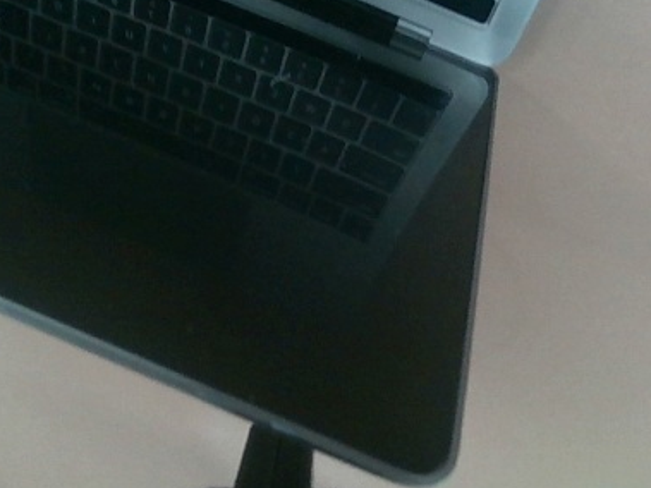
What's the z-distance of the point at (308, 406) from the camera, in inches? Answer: ~4.9 in.
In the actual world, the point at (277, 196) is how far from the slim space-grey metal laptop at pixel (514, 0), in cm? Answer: ~14.9 cm.
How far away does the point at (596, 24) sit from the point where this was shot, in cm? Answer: ~26.5 cm.
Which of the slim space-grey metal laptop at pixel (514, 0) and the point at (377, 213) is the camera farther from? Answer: The slim space-grey metal laptop at pixel (514, 0).
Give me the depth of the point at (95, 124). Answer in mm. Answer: ~174 mm.
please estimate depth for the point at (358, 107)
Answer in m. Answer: ~0.224 m.
